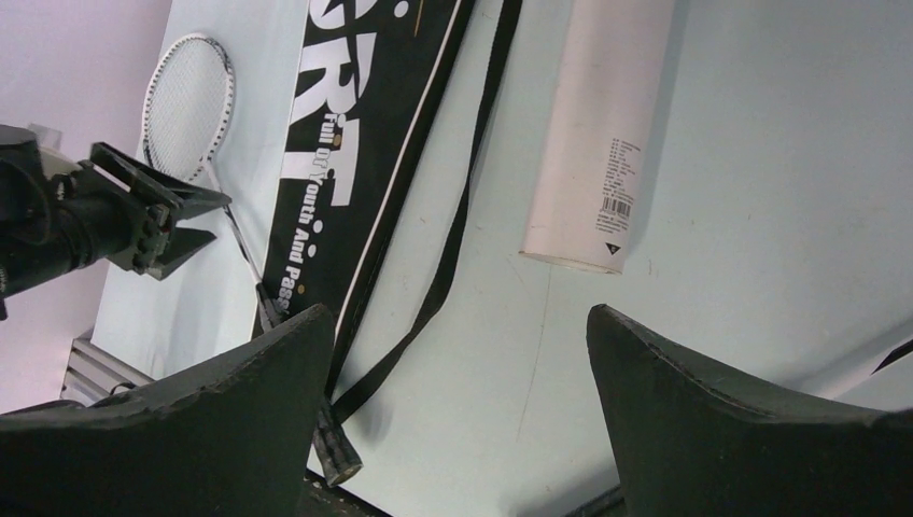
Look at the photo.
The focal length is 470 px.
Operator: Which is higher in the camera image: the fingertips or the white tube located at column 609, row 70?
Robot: the white tube located at column 609, row 70
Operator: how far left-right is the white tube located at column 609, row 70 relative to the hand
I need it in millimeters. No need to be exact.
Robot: 89 right
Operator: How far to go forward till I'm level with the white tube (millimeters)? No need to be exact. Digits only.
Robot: 178
